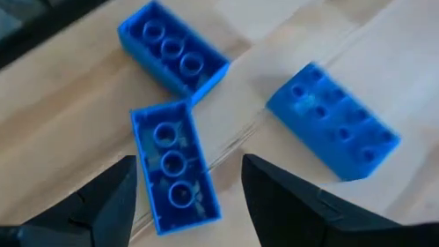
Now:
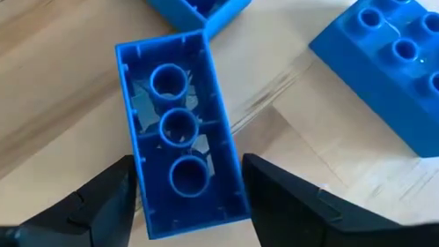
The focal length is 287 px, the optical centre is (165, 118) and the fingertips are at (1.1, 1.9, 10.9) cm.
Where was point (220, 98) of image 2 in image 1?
[198, 143]
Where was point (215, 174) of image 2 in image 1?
[199, 192]
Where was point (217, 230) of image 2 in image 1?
[201, 229]
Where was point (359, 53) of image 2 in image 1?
[294, 113]
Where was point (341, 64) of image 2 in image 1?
[286, 119]
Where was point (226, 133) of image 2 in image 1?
[203, 166]
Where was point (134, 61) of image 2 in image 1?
[142, 121]
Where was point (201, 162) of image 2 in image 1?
[189, 185]
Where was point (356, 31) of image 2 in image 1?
[290, 99]
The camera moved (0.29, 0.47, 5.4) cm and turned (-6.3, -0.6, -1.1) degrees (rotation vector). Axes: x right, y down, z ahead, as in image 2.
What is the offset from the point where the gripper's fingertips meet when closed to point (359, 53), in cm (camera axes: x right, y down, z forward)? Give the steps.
Match in image 1: (294, 113)
Lens distortion: small
Without the rotation = (294, 113) rotated by (6.3, 0.6, 1.1) degrees = (299, 84)
Disparity in x = 299 − 359 = -60 px
Pixels from centre = 299 − 165 = 134 px
Depth = (focal length × move right − pixels from centre × move ahead) / disparity = (287 × 0.29 − 134 × 5.4) / (-60) = (83.23 − 723.6) / (-60) = -640.37 / (-60) = 10.7 cm
Right of the camera = (x − centre x) × depth / focal length = (359 − 165) × 10.7 / 287 = 7.2 cm
Down from the camera = (y − centre y) × depth / focal length = (53 − 118) × 10.7 / 287 = -2.4 cm
Offset = (right, down, depth) − fingertips = (7.2, -2.4, 10.7) − (1.1, 1.9, 10.9) = (6.1, -4.3, -0.2) cm
Between the fingers? no
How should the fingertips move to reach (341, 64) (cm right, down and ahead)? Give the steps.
Match in image 1: (286, 119)
Lens distortion: small
Without the rotation = (286, 119) rotated by (6.3, 0.6, 1.1) degrees = (290, 90)
Disparity in x = 290 − 341 = -51 px
Pixels from centre = 290 − 165 = 125 px
Depth = (focal length × move right − pixels from centre × move ahead) / disparity = (287 × 0.29 − 125 × 5.4) / (-51) = (83.23 − 675) / (-51) = -591.77 / (-51) = 11.6 cm
Right of the camera = (x − centre x) × depth / focal length = (341 − 165) × 11.6 / 287 = 7.1 cm
Down from the camera = (y − centre y) × depth / focal length = (64 − 118) × 11.6 / 287 = -2.2 cm
Offset = (right, down, depth) − fingertips = (7.1, -2.2, 11.6) − (1.1, 1.9, 10.9) = (6.0, -4.1, 0.7) cm
Between the fingers? no
